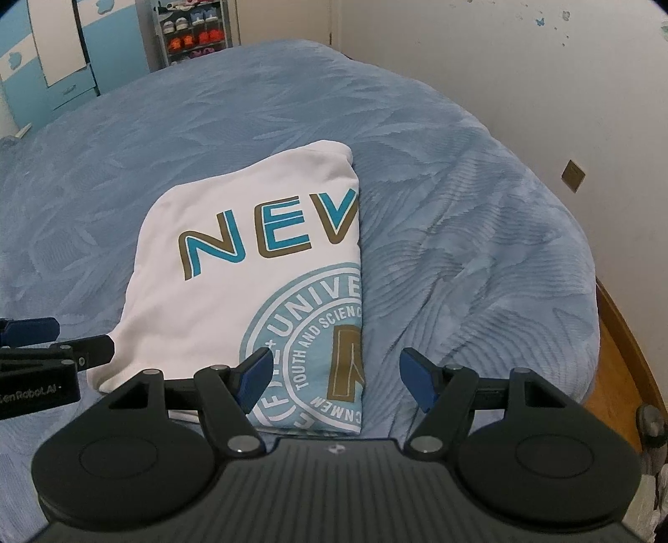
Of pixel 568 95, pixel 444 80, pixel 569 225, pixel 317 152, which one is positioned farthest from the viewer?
pixel 444 80

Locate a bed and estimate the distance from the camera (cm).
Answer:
[479,233], 24.5 cm

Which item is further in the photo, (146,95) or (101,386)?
(146,95)

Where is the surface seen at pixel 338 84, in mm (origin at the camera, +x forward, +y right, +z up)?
(455, 5, 334)

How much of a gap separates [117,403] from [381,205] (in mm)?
251

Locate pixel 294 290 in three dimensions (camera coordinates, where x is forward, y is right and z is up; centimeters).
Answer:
(22.3, -2.9, -0.7)

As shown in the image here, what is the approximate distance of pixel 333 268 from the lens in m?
0.230

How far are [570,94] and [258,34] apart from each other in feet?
6.756

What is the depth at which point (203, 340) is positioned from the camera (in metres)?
0.206

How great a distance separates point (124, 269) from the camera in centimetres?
25.5

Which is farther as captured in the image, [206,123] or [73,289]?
[206,123]

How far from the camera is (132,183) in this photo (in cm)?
34.0

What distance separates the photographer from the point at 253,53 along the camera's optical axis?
666 millimetres

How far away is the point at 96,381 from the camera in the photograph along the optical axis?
181mm

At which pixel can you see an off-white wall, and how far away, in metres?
[479,62], 0.993 metres

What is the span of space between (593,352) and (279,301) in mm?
238

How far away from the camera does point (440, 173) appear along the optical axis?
0.290 meters

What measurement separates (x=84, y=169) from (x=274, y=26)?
2125 mm

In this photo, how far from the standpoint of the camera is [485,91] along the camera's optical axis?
1055mm
